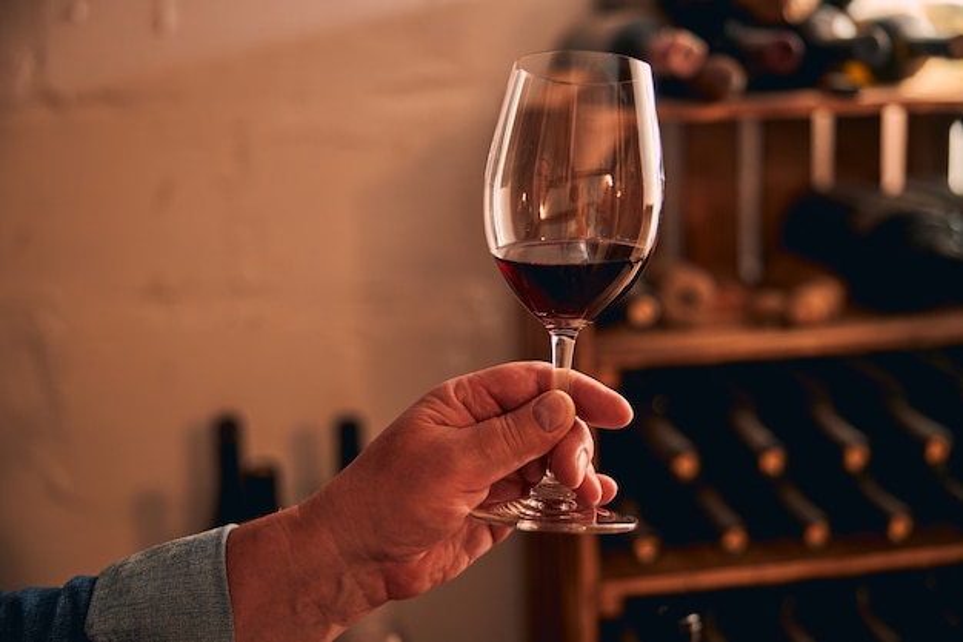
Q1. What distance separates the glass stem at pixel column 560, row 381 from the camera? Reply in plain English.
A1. The glass stem at pixel column 560, row 381 sits 74.5 cm from the camera.

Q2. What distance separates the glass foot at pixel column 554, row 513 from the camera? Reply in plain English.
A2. The glass foot at pixel column 554, row 513 sits 73.3 cm from the camera.

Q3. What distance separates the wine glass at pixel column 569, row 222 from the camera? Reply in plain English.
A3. The wine glass at pixel column 569, row 222 sits 70.3 cm from the camera.

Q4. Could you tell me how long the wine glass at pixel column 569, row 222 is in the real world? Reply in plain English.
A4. The estimated length of the wine glass at pixel column 569, row 222 is 21.7 cm.

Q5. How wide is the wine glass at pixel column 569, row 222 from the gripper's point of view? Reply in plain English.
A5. Width-wise, the wine glass at pixel column 569, row 222 comes in at 7.8 cm.

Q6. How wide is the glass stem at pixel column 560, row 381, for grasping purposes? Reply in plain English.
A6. The glass stem at pixel column 560, row 381 is roughly 0.9 cm across.

